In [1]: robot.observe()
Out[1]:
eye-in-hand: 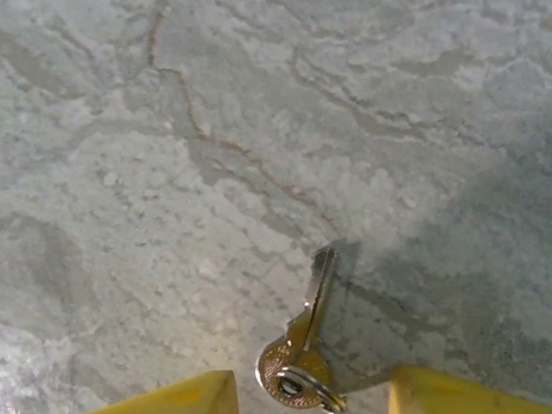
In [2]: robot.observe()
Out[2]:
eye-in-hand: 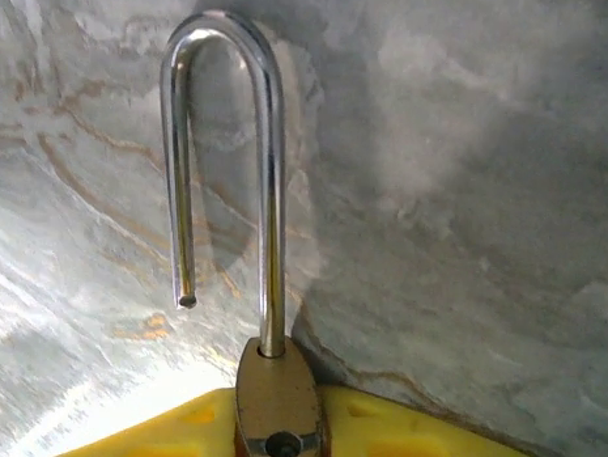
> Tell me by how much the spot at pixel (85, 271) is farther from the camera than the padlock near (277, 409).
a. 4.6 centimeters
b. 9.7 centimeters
a
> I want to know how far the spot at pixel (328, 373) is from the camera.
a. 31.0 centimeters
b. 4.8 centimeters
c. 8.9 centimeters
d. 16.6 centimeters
c
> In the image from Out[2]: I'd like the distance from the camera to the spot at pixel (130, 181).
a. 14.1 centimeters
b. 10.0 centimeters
b
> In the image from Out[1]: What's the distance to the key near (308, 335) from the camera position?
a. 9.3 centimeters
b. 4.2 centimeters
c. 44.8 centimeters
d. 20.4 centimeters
a
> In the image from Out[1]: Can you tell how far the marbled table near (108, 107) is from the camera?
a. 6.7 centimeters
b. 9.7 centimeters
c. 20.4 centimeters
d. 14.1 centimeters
b
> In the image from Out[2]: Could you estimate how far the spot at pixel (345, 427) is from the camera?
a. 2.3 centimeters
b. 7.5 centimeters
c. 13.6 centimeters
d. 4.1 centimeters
b
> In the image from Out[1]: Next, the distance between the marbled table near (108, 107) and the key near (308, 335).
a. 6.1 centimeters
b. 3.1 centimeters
a
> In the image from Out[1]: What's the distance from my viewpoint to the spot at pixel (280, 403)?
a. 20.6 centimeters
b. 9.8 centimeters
b
